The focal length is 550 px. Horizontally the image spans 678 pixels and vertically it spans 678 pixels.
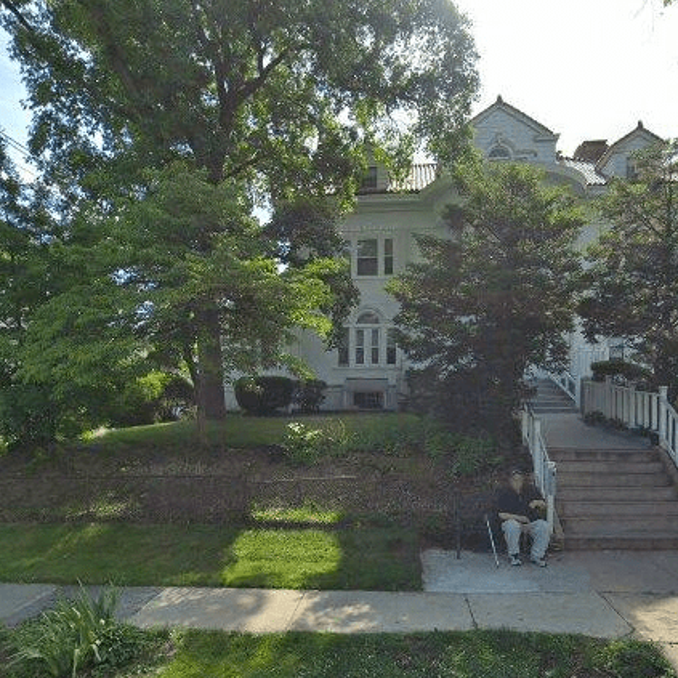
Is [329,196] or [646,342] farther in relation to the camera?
[329,196]

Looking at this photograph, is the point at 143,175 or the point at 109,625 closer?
the point at 109,625

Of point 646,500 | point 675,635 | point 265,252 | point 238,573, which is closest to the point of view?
point 675,635

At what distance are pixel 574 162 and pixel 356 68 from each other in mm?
13298

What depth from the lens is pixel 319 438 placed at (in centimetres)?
1045

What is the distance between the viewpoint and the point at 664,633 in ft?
14.4

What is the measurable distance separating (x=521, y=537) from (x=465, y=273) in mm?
4568

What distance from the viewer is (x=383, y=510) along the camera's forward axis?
26.1ft

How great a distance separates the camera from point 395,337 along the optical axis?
10053mm

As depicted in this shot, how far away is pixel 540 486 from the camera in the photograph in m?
8.01

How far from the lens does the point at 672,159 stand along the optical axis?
10.4 metres

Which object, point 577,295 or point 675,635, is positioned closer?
point 675,635

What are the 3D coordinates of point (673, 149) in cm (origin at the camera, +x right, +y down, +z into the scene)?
(629, -349, 1050)

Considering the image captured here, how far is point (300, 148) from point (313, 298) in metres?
9.46

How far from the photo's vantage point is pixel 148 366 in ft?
29.1

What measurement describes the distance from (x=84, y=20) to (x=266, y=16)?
435cm

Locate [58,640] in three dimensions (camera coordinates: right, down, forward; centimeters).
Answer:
(-215, 232, 401)

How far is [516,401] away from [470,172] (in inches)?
177

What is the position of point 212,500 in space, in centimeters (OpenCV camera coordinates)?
(-195, 252, 828)

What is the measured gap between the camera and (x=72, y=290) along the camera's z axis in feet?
29.7

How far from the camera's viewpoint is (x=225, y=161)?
48.3ft

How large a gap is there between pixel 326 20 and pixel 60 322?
8.78 m

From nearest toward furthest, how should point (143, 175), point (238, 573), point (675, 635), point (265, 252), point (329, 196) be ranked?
point (675, 635)
point (238, 573)
point (265, 252)
point (143, 175)
point (329, 196)
